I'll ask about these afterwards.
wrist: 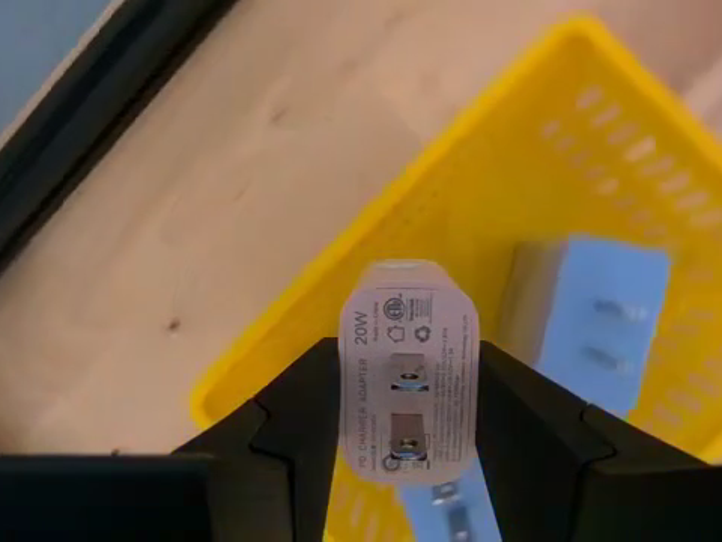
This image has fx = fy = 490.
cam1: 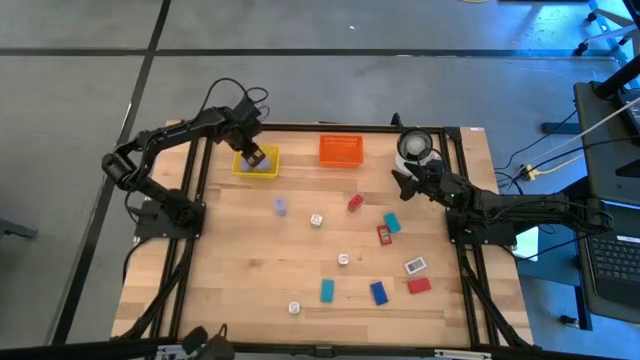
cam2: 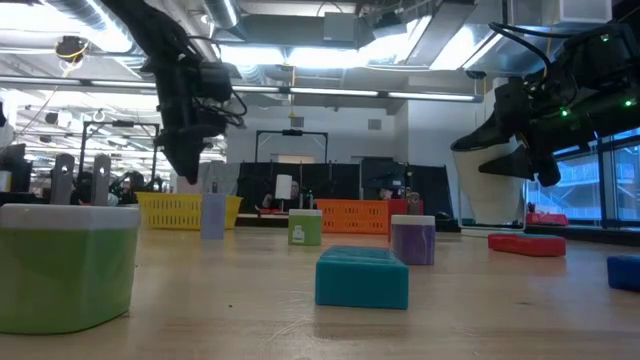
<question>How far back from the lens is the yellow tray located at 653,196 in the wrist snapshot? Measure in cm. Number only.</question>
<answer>16</answer>
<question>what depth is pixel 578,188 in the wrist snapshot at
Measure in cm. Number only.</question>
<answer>17</answer>
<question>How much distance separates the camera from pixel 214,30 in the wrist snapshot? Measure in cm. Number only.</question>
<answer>19</answer>
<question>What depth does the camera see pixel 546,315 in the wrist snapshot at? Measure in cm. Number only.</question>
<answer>13</answer>
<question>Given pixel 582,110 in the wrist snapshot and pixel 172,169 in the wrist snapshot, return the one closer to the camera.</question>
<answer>pixel 582,110 in the wrist snapshot</answer>
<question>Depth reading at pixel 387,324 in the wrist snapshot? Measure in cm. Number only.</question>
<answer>10</answer>
